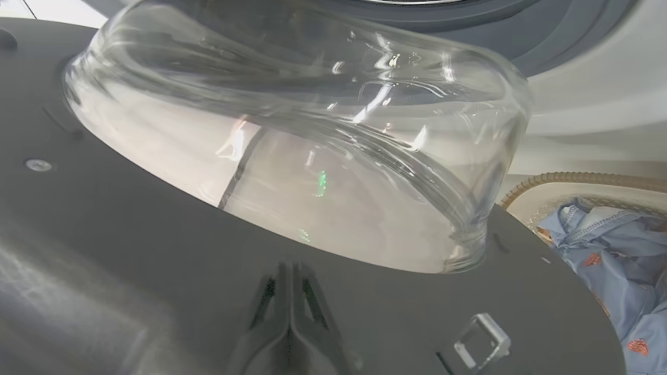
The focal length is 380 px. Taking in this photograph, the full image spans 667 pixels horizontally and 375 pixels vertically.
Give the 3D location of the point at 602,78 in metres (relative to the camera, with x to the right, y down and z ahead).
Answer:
(0.180, -0.073, 0.282)

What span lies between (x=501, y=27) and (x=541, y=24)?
0.036m

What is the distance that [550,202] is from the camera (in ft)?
1.530

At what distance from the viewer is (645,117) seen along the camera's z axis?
0.983 feet

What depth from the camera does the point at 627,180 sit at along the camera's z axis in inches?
15.52

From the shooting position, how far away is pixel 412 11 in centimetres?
41.0

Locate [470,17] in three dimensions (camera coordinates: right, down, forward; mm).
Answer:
(131, -165, 397)

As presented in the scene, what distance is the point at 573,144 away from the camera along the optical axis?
38.5 centimetres

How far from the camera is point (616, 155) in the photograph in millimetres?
367

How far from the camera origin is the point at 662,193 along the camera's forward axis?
0.377 metres

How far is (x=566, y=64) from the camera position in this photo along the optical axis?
0.294m

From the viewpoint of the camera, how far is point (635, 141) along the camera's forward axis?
1.093 ft

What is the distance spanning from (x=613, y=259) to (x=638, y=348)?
0.090 m

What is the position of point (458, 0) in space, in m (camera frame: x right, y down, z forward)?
(0.124, -0.188, 0.410)
